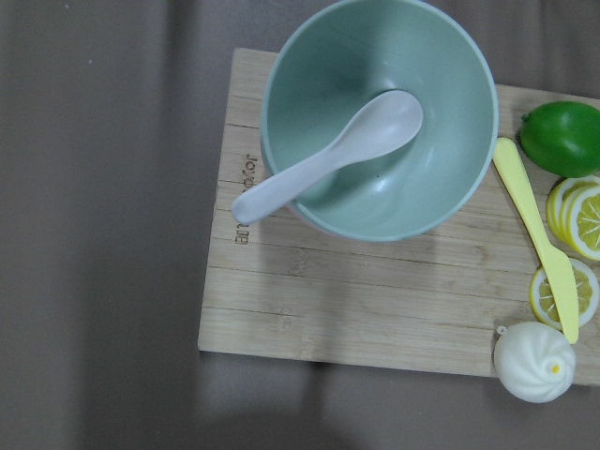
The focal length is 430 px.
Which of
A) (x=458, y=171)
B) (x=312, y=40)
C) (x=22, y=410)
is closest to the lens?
(x=312, y=40)

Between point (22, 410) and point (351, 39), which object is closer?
point (351, 39)

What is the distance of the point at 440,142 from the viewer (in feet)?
0.931

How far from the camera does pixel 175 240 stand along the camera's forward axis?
0.343 m

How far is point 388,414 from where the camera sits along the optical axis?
1.139 feet

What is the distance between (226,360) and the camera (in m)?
0.340

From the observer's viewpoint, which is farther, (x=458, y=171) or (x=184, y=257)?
(x=184, y=257)

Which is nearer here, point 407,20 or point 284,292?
point 407,20

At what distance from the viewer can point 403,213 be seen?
10.86 inches

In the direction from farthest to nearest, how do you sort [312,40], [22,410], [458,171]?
1. [22,410]
2. [458,171]
3. [312,40]

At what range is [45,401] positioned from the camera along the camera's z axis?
1.079 feet

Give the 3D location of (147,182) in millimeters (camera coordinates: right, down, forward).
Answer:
(-122, -33, 344)

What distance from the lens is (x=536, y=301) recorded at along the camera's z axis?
35.3 centimetres

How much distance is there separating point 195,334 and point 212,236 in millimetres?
78

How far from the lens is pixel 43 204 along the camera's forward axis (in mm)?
337

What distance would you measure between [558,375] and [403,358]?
4.33 inches

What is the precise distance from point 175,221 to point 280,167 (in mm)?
128

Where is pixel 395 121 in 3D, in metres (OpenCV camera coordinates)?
(0.062, -0.067, 0.285)

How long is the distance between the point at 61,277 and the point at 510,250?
35.8 centimetres

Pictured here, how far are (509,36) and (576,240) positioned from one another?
7.17 inches

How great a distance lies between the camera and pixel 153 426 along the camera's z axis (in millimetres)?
334

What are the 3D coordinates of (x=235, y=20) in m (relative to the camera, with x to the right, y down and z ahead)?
(-0.054, -0.168, 0.357)

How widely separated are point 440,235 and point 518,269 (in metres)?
0.072
